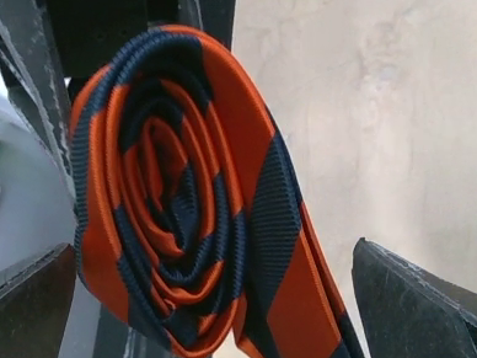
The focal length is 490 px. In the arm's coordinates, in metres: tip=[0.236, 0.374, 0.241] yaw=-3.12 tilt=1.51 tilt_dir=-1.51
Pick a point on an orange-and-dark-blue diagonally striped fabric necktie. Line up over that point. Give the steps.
Orange-and-dark-blue diagonally striped fabric necktie: pixel (197, 245)
Spot straight below the gripper: (211, 250)
Gap right in the picture ≈ 0.003 m
Gap up in the picture ≈ -0.004 m
Picture right, in the arm's axes = (cos(yaw), sin(yaw)) = (cos(-3.12), sin(-3.12)) = (-1.000, -0.022)
Picture up, in the arm's axes = (-sin(yaw), cos(yaw)) = (0.022, -1.000)
Move = gap right · picture right + gap up · picture up = 0.003 · (-1.000, -0.022) + (-0.004) · (0.022, -1.000) = (-0.003, 0.004) m
New position = tip + move = (0.236, 0.374) + (-0.003, 0.004) = (0.233, 0.378) m
Length of the move = √((-0.003)² + 0.004²) = 0.005 m
Lined up before the move (within 0.02 m)? 0.005 < 0.02, so yes
